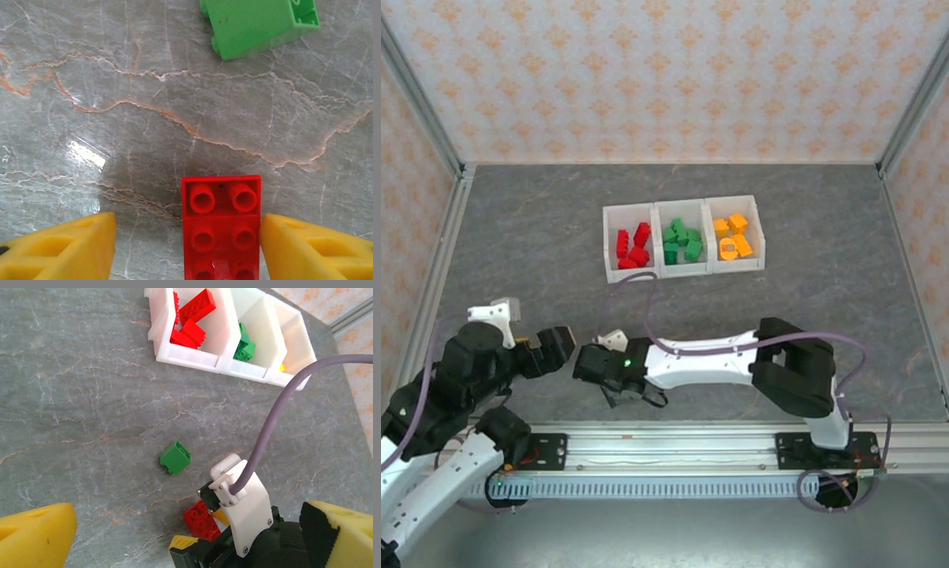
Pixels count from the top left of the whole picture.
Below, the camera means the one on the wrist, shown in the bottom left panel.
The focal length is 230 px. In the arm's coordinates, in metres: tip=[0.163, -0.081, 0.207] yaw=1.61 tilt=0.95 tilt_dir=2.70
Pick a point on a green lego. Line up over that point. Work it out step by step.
Green lego: pixel (175, 458)
Going straight down, the gripper lands at: (91, 514)
Error right in the picture ≈ 0.094 m
Error up in the picture ≈ 0.069 m
Picture right, in the arm's axes = (cos(yaw), sin(yaw)) = (cos(1.61), sin(1.61)) = (-0.039, 0.999)
Picture up, in the arm's axes = (-sin(yaw), cos(yaw)) = (-0.999, -0.039)
Move = error right · picture right + error up · picture up = 0.094 · (-0.039, 0.999) + 0.069 · (-0.999, -0.039) = (-0.073, 0.091) m
Target = tip + move = (0.163, -0.081) + (-0.073, 0.091) = (0.090, 0.010) m
Length of the move = √((-0.073)² + 0.091²) = 0.117 m
Lined up before the move (within 0.02 m)? 0.117 ≥ 0.02, so no
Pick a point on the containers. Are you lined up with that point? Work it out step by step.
Containers: pixel (192, 355)
Going straight down, the gripper lands at: (91, 514)
Error right in the picture ≈ 0.114 m
Error up in the picture ≈ 0.231 m
Picture right, in the arm's axes = (cos(yaw), sin(yaw)) = (cos(1.61), sin(1.61)) = (-0.039, 0.999)
Picture up, in the arm's axes = (-sin(yaw), cos(yaw)) = (-0.999, -0.039)
Move = error right · picture right + error up · picture up = 0.114 · (-0.039, 0.999) + 0.231 · (-0.999, -0.039) = (-0.235, 0.105) m
Target = tip + move = (0.163, -0.081) + (-0.235, 0.105) = (-0.072, 0.024) m
Length of the move = √((-0.235)² + 0.105²) = 0.257 m
Lined up (within 0.02 m)? 0.257 ≥ 0.02, so no
